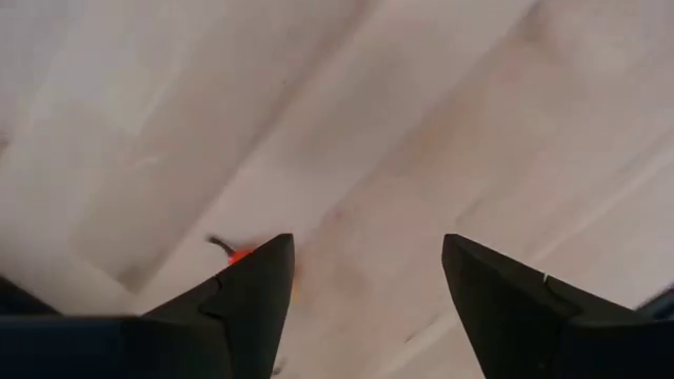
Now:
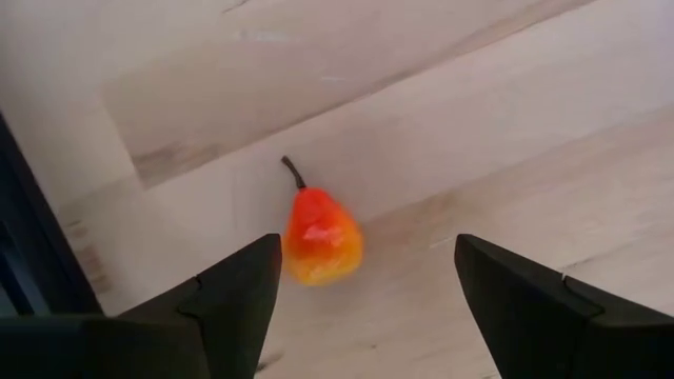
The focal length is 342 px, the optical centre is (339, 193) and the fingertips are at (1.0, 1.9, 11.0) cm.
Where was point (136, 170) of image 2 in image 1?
[122, 285]
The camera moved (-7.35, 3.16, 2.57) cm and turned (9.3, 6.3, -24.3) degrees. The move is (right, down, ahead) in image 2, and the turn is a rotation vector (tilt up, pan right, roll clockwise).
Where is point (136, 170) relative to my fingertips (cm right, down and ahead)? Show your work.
Match in image 1: (122, 285)
Lens distortion: small
With the camera's turn undone = (122, 285) rotated by (-9.3, -6.3, 24.3) degrees = (22, 236)
Parallax in x = 22 − 136 = -114 px
Pixels from centre = 22 − 339 = -317 px
Depth = (focal length × move right − pixels from centre × move ahead) / parallax = (342 × (-7.35) − (-317) × 2.57) / (-114) = (-2513.7 − (-814.69)) / (-114) = -1699.01 / (-114) = 14.9 cm
Right of the camera = (x − centre x) × depth / focal length = (136 − 339) × 14.9 / 342 = -8.8 cm
Down from the camera = (y − centre y) × depth / focal length = (170 − 193) × 14.9 / 342 = -1.0 cm
From the fingertips = (right, down, depth) − fingertips = (-8.8, -1.0, 14.9) − (1.0, 1.9, 11.0) = (-9.8, -2.9, 3.9) cm
If I closed now, would that point be between the fingertips? no
